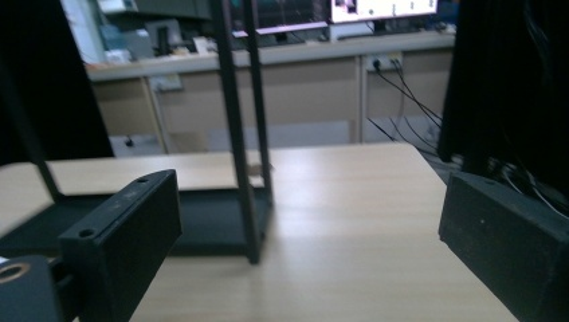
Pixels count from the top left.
Question: The spot at pixel <14, 48> — depth (m)?
Answer: Somewhere near 1.16 m.

Question: How big is the depth gap between the spot at pixel <372, 15> and the spot at pixel <342, 47> (m)?
Answer: Just about 0.28 m.

Question: is the camera less than 1 m away from the spot at pixel <148, 153>
Answer: no

Question: Of the spot at pixel <397, 26> and the spot at pixel <62, 94>, which sits deeper in the scene?
Answer: That's the spot at pixel <397, 26>.

Question: What's the distance from my viewpoint to the spot at pixel <358, 117> (m)?
Answer: The spot at pixel <358, 117> sits about 1.60 m away.

